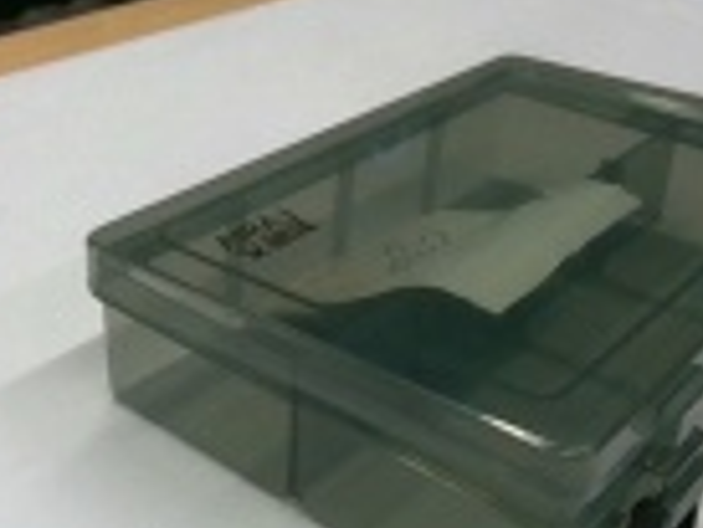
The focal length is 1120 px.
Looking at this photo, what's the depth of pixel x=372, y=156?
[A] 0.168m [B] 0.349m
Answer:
[B] 0.349m
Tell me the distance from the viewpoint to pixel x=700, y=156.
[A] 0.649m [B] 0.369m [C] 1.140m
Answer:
[B] 0.369m
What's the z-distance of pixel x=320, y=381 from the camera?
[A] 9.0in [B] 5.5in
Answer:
[A] 9.0in
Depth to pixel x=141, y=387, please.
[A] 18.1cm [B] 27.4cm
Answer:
[B] 27.4cm
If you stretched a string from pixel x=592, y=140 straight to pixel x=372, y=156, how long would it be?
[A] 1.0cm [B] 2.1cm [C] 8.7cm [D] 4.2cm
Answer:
[C] 8.7cm
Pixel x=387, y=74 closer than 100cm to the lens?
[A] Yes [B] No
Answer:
[A] Yes
